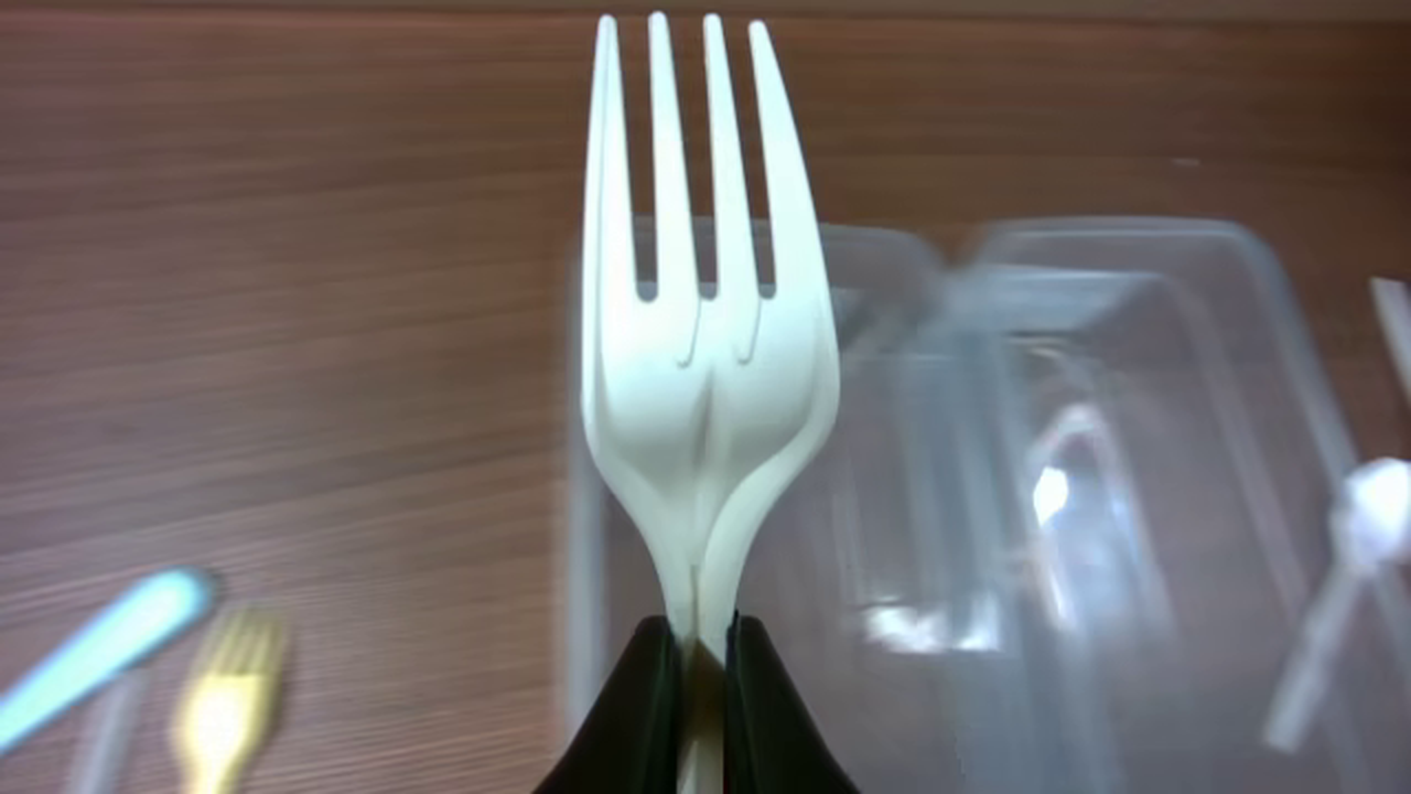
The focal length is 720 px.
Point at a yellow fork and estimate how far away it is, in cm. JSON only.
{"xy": [228, 698], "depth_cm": 25.7}
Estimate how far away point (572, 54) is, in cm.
37.3
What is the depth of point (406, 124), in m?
0.344
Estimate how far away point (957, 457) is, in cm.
34.2
